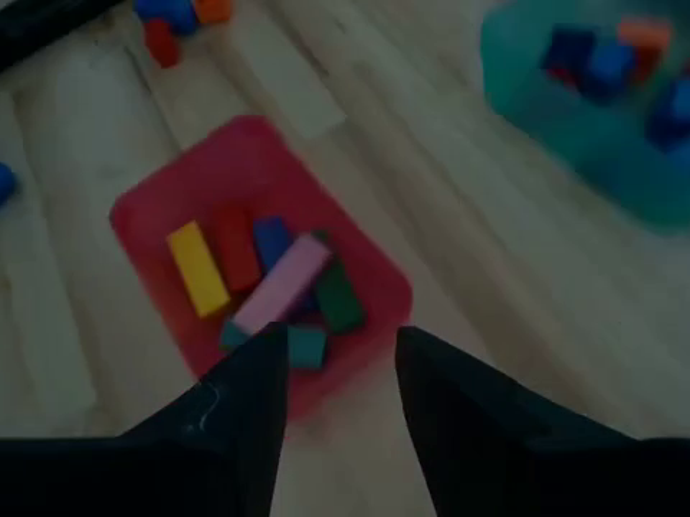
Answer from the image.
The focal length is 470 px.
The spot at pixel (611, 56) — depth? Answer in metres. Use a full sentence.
From the viewpoint of this photo, the spot at pixel (611, 56) is 0.332 metres away.
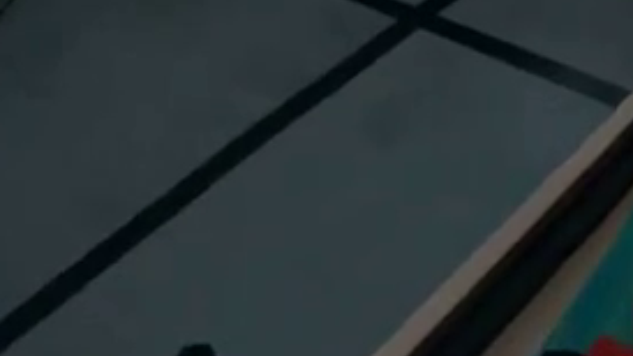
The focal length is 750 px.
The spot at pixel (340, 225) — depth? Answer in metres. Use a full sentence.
From the viewpoint of this photo, the spot at pixel (340, 225) is 1.575 metres away.
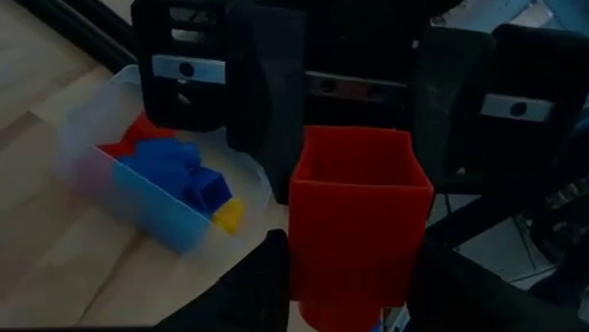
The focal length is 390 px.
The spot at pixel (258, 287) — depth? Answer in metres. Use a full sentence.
From the viewpoint of this photo, the spot at pixel (258, 287) is 0.069 metres away.
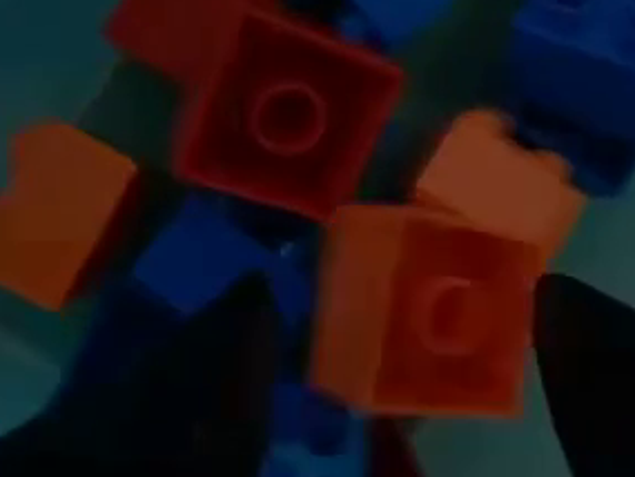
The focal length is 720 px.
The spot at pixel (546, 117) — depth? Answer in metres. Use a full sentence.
From the viewpoint of this photo, the spot at pixel (546, 117) is 0.148 metres away.
